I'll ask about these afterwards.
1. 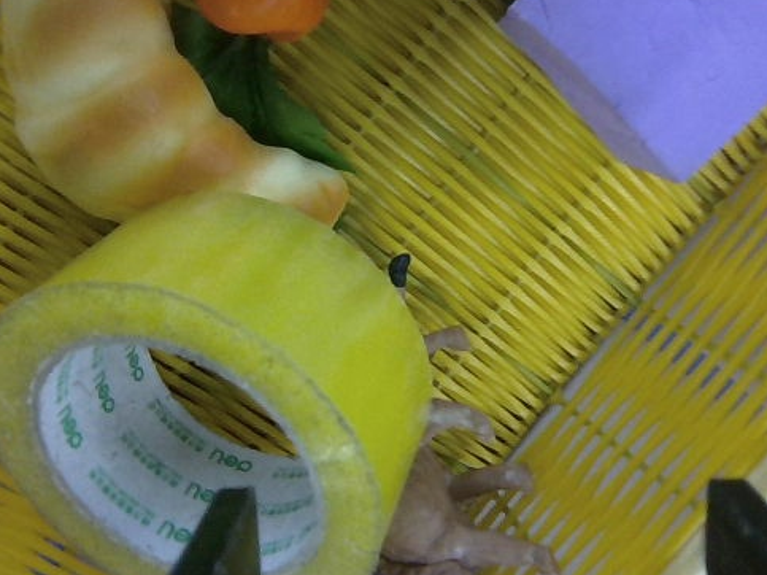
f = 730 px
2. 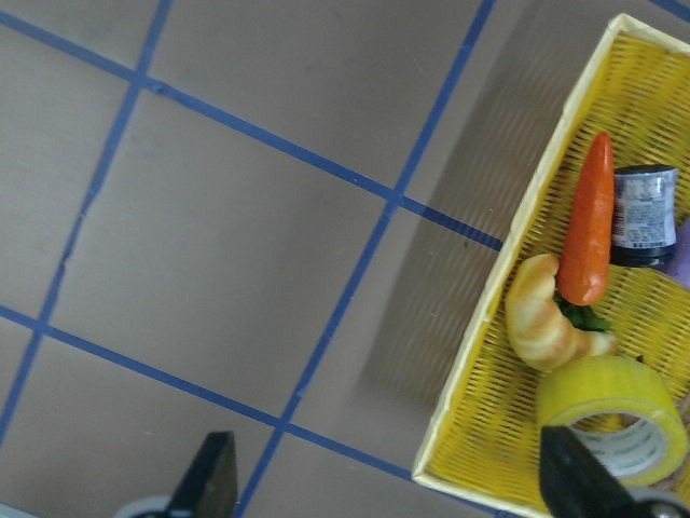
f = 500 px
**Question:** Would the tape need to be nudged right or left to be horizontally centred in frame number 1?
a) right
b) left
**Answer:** a) right

